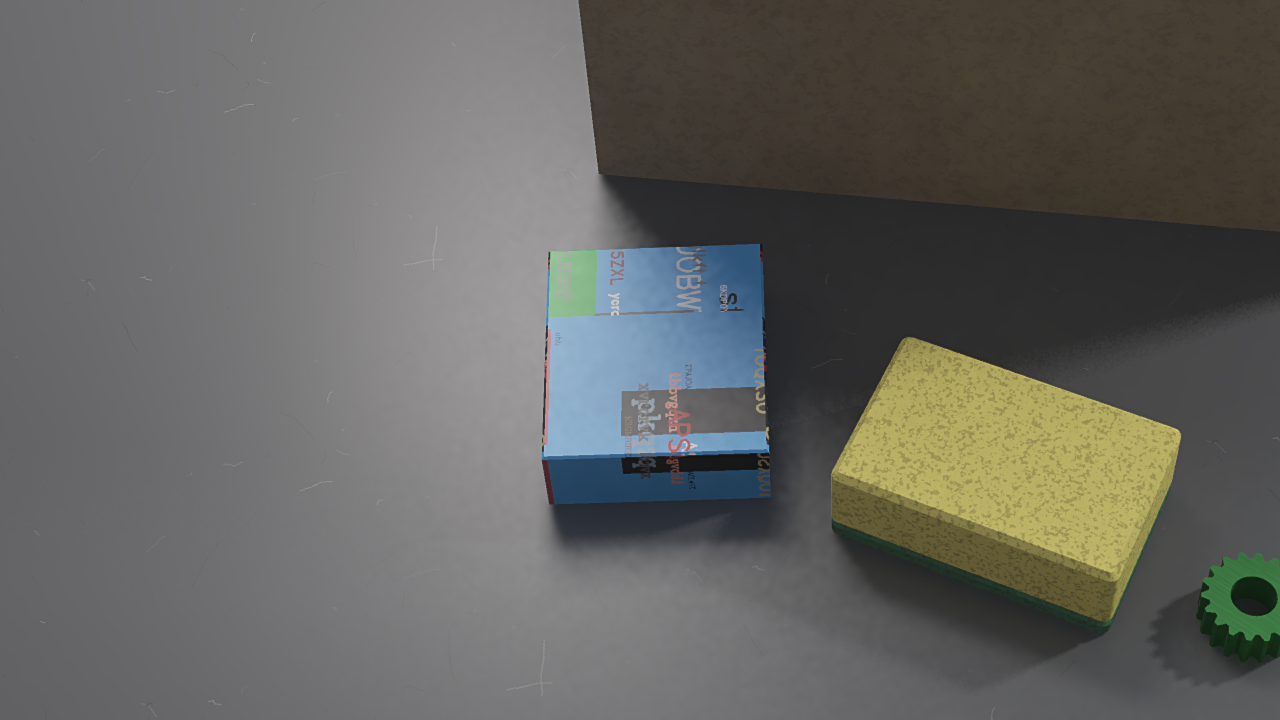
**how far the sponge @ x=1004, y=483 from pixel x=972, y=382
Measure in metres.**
0.04 metres

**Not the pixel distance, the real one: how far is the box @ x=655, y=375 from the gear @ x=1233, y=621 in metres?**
0.20 metres

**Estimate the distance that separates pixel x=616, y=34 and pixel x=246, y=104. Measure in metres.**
0.17 metres

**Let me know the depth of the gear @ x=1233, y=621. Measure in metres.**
0.73 metres

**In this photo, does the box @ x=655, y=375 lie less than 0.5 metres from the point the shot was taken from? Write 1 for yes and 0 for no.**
0

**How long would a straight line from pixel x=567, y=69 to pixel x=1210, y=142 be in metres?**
0.24 metres

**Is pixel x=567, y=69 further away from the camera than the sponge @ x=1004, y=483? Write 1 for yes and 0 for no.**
1

